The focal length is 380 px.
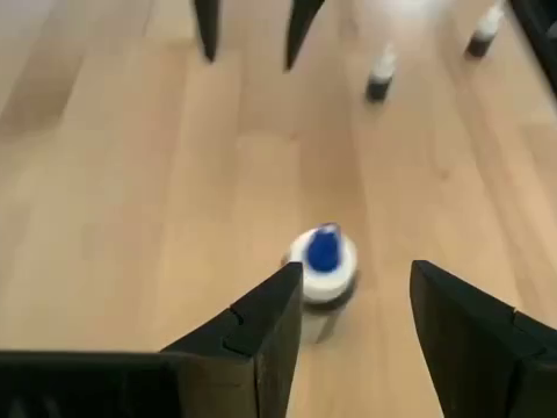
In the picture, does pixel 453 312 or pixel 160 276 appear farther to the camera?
pixel 160 276

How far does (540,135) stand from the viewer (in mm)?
305

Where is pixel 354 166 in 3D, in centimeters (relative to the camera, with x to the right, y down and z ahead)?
(6.0, -3.3, 29.1)

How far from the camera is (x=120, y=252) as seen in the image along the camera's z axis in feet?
0.847

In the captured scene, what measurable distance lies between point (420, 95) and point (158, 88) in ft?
0.758

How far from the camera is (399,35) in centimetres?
37.0

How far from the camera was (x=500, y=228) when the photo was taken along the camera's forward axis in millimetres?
262

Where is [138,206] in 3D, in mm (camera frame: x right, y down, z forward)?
(-99, -2, 276)

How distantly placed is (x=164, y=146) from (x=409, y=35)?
0.865 ft

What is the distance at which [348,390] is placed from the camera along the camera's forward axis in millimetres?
212

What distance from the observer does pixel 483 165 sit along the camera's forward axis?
290 mm

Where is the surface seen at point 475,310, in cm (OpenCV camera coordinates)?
(3.8, 2.0, 6.9)

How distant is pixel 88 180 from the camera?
11.33 inches

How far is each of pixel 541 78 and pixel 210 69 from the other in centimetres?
31.5

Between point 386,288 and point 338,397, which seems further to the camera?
point 386,288

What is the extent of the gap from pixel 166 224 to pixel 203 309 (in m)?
0.067

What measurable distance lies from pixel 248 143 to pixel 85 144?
0.415 ft

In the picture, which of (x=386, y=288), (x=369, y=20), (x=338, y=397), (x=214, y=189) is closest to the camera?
(x=338, y=397)

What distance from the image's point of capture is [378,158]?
0.295 m

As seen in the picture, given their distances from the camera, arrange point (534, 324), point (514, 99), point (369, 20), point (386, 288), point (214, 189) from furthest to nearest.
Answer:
1. point (369, 20)
2. point (514, 99)
3. point (214, 189)
4. point (386, 288)
5. point (534, 324)

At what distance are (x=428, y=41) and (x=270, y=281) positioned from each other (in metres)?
0.366

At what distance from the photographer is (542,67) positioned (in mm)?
347
